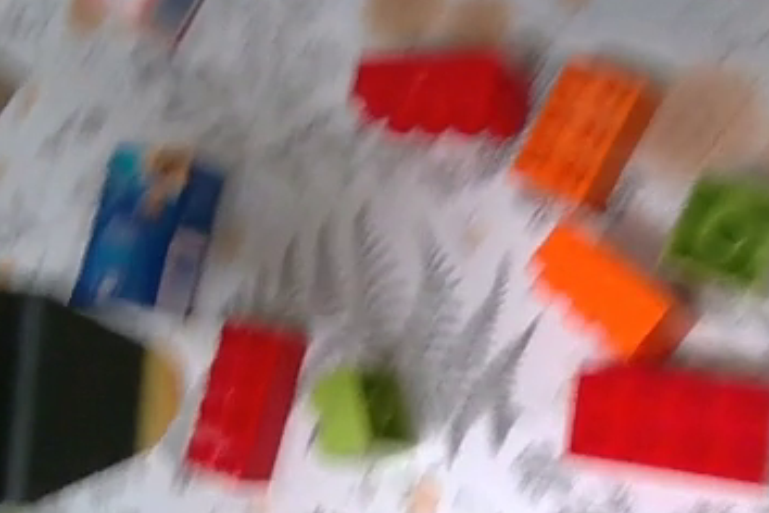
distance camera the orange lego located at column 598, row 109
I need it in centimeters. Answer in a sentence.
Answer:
Seen from the camera, the orange lego located at column 598, row 109 lies at a depth of 29.2 cm.
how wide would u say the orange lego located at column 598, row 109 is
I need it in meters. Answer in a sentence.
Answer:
The real width of the orange lego located at column 598, row 109 is roughly 0.035 m.
